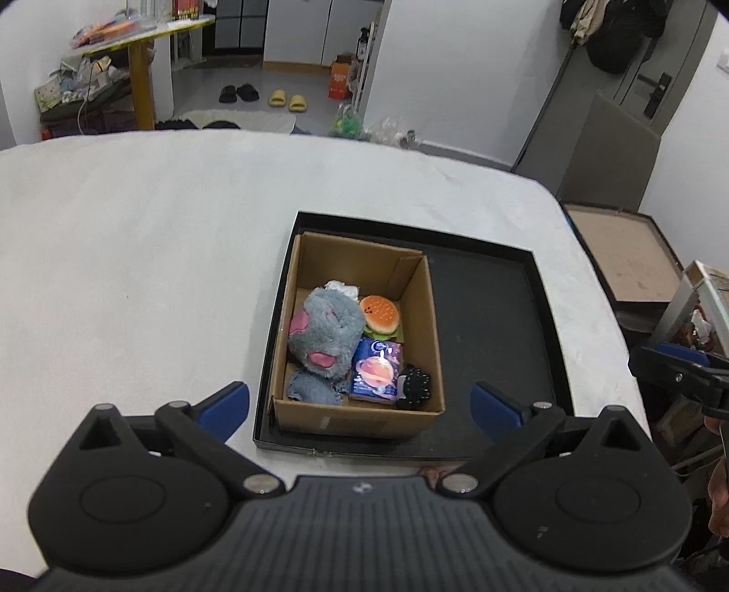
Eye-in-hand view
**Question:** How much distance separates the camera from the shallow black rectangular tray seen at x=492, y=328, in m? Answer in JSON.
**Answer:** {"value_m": 0.479}

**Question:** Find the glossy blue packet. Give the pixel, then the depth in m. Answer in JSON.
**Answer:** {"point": [376, 371], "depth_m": 0.361}

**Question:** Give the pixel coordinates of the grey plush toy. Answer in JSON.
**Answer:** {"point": [321, 337]}

